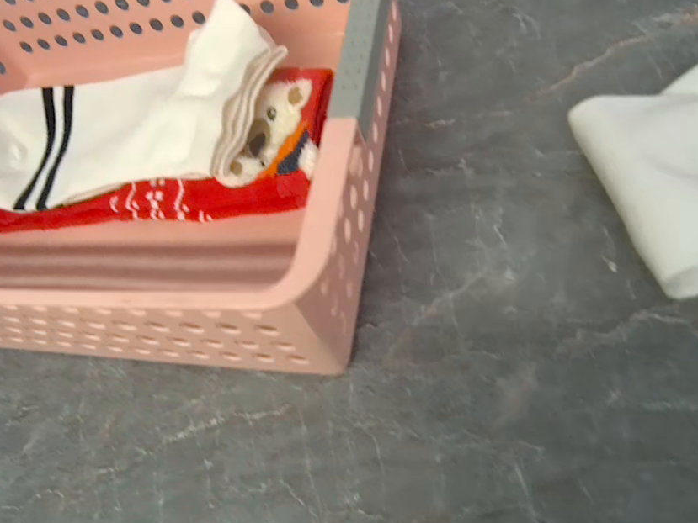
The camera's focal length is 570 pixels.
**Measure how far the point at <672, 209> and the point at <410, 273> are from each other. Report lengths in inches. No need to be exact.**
About 4 in.

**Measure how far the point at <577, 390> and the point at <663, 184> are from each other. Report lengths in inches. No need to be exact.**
About 3 in.

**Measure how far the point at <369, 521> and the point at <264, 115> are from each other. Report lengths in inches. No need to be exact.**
About 7 in.

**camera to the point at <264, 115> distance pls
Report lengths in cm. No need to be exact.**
It's about 29 cm away.

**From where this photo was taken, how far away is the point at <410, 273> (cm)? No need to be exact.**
Looks like 25 cm.

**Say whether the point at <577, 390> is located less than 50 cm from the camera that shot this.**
yes

